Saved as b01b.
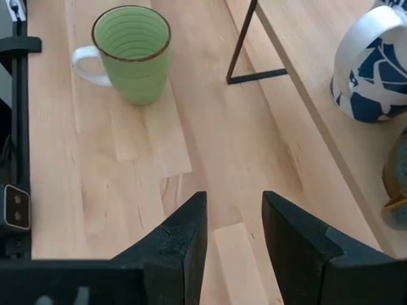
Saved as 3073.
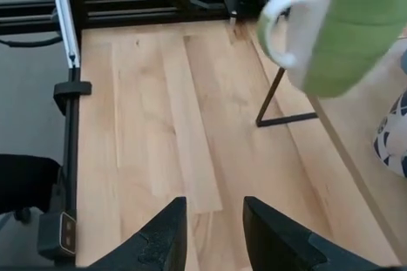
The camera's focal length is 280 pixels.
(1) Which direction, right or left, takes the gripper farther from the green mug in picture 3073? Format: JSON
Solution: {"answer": "left"}
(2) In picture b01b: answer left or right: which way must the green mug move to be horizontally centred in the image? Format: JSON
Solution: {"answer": "right"}
